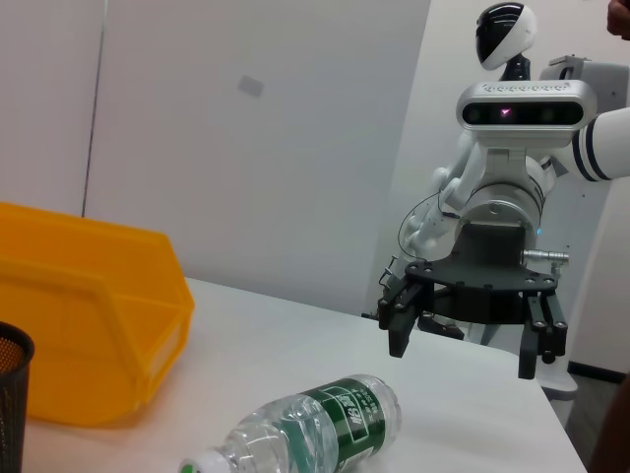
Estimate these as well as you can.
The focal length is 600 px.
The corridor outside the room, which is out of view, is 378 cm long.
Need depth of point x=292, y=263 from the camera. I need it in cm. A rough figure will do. Somewhere near 82cm.
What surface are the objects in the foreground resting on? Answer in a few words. A white tabletop
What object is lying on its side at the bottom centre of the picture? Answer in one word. Bottle
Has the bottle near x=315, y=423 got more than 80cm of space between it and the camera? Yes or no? no
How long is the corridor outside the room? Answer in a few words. 378 cm
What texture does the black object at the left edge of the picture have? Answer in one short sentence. It has a mesh texture full of tiny holes.
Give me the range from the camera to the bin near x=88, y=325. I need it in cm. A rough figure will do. Depth: 41cm.
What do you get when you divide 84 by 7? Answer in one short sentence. Dividing 84 by 7 gives 12.
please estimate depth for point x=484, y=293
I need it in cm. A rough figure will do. I'd estimate 40cm.
